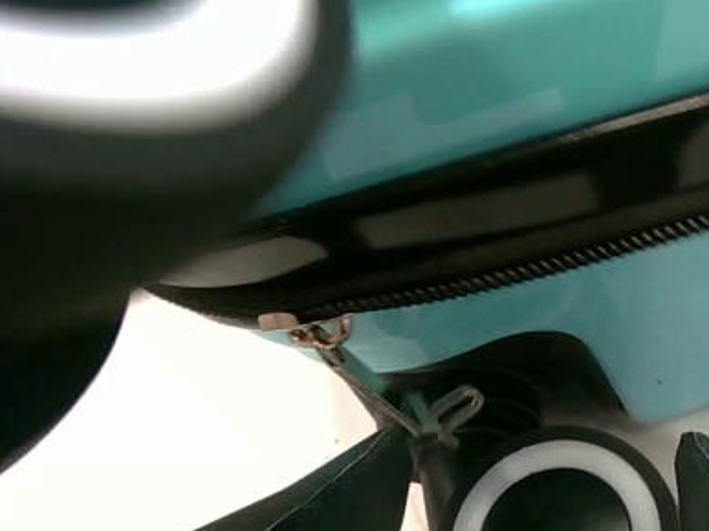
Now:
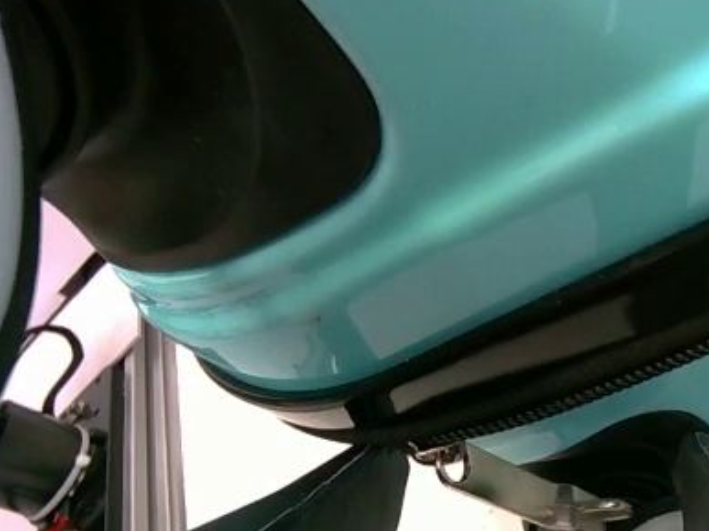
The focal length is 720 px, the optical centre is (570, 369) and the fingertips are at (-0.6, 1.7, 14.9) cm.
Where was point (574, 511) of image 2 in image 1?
[443, 424]
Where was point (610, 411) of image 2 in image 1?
[501, 320]
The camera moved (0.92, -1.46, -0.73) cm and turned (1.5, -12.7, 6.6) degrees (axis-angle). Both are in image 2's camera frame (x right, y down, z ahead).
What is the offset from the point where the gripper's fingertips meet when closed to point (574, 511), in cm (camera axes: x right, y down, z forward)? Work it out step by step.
Match in image 1: (443, 424)
Lens distortion: small
Corrected for the turn = (443, 424) rotated by (-1.5, 12.7, -6.6) degrees = (612, 447)
Parallax in y = 447 − 511 = -64 px
Pixels from centre = 447 − 369 = 78 px
Depth = (focal length × move down − pixels from centre × move ahead) ÷ parallax = (720 × (-1.46) − 78 × (-0.73)) ÷ (-64) = (-1051.2 − (-56.94)) ÷ (-64) = -994.26 ÷ (-64) = 15.5 cm
Right of the camera = (x − centre x) × depth ÷ focal length = (574 − 570) × 15.5 ÷ 720 = 0.1 cm
Down from the camera = (y − centre y) × depth ÷ focal length = (511 − 369) × 15.5 ÷ 720 = 3.1 cm
From the fingertips = (right, down, depth) − fingertips = (0.1, 3.1, 15.5) − (-0.6, 1.7, 14.9) = (0.7, 1.4, 0.6) cm
Between the fingers? maybe
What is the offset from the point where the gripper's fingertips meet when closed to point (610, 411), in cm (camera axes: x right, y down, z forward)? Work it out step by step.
Match in image 1: (501, 320)
Lens distortion: small
Corrected for the turn = (501, 320) rotated by (-1.5, 12.7, -6.6) degrees = (657, 338)
Parallax in y = 338 − 411 = -73 px
Pixels from centre = 338 − 369 = -31 px
Depth = (focal length × move down − pixels from centre × move ahead) ÷ parallax = (720 × (-1.46) − (-31) × (-0.73)) ÷ (-73) = (-1051.2 − 22.63) ÷ (-73) = -1073.83 ÷ (-73) = 14.7 cm
Right of the camera = (x − centre x) × depth ÷ focal length = (610 − 570) × 14.7 ÷ 720 = 0.8 cm
Down from the camera = (y − centre y) × depth ÷ focal length = (411 − 369) × 14.7 ÷ 720 = 0.9 cm
From the fingertips = (right, down, depth) − fingertips = (0.8, 0.9, 14.7) − (-0.6, 1.7, 14.9) = (1.4, -0.8, -0.2) cm
Between the fingers? yes
